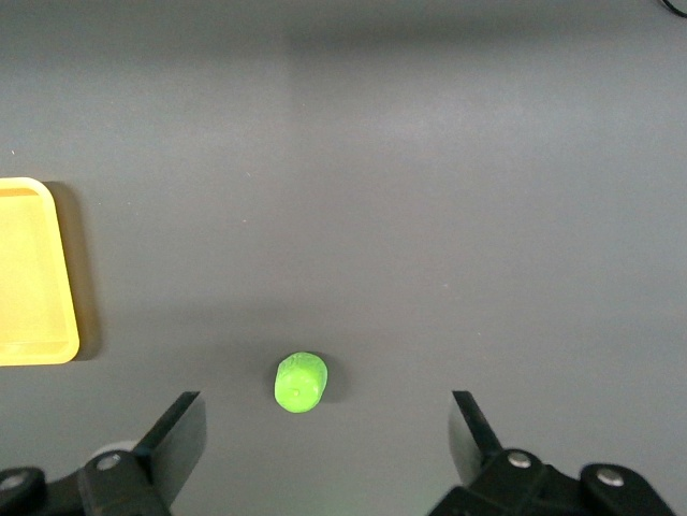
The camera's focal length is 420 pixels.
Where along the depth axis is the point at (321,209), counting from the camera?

Depth: 56.9 cm.

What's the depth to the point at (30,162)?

Estimated at 57.1 cm.

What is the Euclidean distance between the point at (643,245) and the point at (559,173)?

Straight line: 15.6 cm.

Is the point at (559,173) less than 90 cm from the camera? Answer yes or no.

Yes

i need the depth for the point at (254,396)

Estimated at 62.6 cm.

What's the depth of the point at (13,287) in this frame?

Maybe 60.5 cm.

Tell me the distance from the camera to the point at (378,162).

That's 55.4 cm.

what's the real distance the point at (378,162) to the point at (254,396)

Estimated: 38.7 cm.

